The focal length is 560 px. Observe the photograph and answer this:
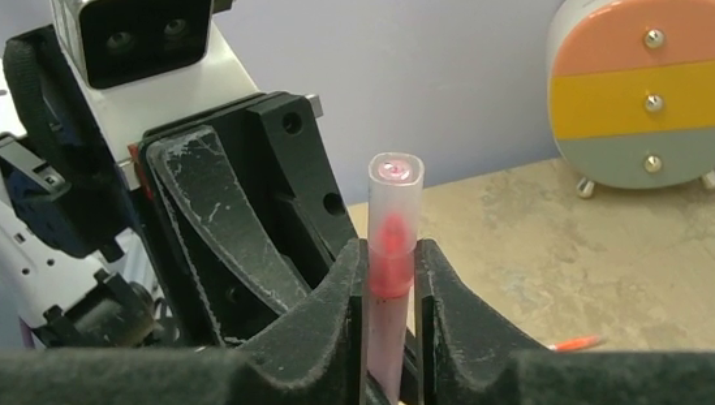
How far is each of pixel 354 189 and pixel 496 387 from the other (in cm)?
80.4

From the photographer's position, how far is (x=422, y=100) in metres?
0.787

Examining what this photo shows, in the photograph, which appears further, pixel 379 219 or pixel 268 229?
pixel 268 229

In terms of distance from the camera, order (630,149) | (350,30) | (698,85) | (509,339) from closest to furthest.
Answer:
(509,339), (698,85), (630,149), (350,30)

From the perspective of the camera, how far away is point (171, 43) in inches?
7.44

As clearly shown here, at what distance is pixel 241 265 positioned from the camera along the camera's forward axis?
18.2 centimetres

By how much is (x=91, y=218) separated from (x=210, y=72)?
13.5cm

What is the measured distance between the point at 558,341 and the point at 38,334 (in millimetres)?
468

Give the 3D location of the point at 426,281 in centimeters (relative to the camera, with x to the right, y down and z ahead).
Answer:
(1.3, 1.5, 10.8)

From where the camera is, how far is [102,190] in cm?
29.5

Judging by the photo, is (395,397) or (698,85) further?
(698,85)

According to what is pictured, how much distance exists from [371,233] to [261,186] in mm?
84

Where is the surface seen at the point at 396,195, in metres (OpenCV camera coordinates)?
(0.009, -0.001, 0.127)

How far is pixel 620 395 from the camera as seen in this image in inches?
1.26

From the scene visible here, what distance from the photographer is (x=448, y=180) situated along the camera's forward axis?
857 mm

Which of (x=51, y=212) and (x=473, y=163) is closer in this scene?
(x=51, y=212)

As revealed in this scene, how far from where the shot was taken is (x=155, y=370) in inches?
1.39

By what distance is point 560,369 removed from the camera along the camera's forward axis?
33 mm

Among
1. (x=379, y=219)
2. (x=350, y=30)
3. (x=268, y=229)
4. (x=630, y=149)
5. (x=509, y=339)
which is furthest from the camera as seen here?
(x=350, y=30)

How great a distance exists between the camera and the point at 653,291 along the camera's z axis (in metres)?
0.578

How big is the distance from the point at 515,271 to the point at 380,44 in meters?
0.340

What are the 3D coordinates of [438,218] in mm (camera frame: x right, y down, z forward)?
(108, 20, 742)

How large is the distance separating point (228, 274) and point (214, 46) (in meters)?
0.083
